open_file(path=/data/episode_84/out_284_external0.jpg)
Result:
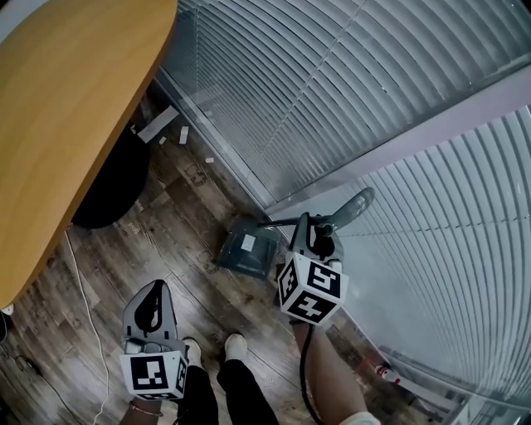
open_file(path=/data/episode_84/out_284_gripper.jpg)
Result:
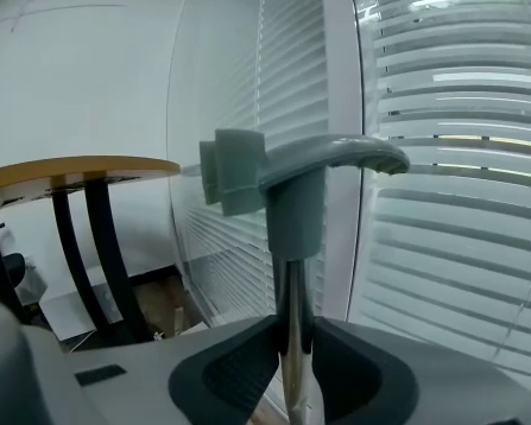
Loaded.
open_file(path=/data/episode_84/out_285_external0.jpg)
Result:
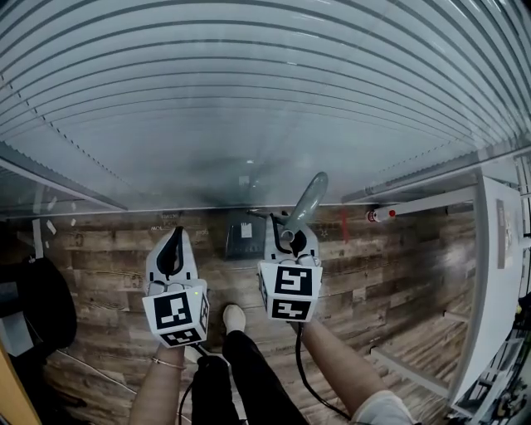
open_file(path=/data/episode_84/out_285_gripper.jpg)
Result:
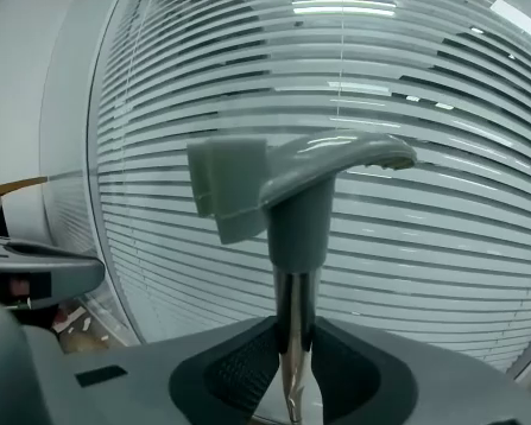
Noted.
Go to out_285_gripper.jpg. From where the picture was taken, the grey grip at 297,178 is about 62 millimetres away.
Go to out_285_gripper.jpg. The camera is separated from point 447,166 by 125 millimetres.
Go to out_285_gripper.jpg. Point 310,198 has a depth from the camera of 64 millimetres.
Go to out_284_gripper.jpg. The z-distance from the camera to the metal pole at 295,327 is 82 millimetres.
